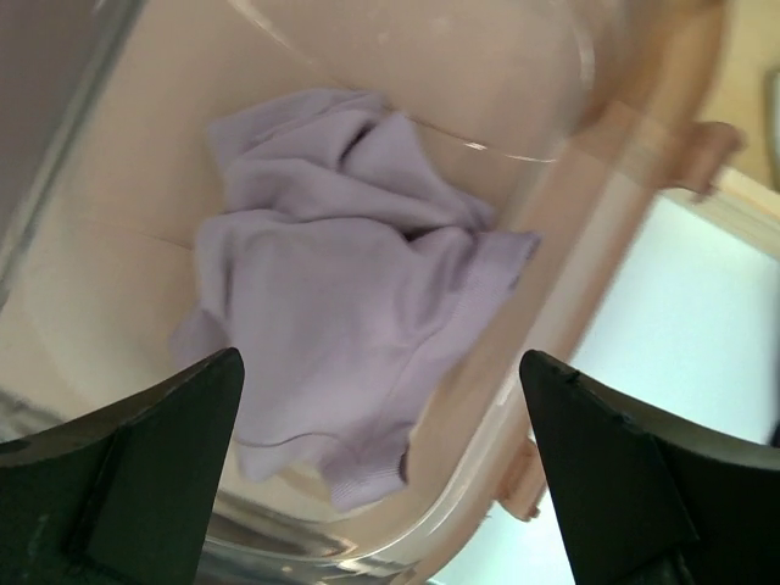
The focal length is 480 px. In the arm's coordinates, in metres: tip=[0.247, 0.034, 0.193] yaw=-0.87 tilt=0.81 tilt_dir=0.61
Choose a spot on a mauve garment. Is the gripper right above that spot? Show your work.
Mauve garment: at (354, 273)
Where the gripper would land: (367, 319)
Offset right in the image: about -0.007 m
Offset up in the image: about 0.026 m
Image right, in the arm's axes = (cos(yaw), sin(yaw)) = (cos(-0.87), sin(-0.87)) = (0.645, -0.764)
Image up, in the arm's axes = (-sin(yaw), cos(yaw)) = (0.764, 0.645)
Move = offset right * image right + offset up * image up = -0.007 * (0.645, -0.764) + 0.026 * (0.764, 0.645) = (0.015, 0.022) m
Goal = tip + move = (0.247, 0.034) + (0.015, 0.022) = (0.262, 0.056) m
Distance to move = sqrt(0.015^2 + 0.022^2) = 0.027 m
Lined up (within 0.02 m)? 0.027 >= 0.02, so no
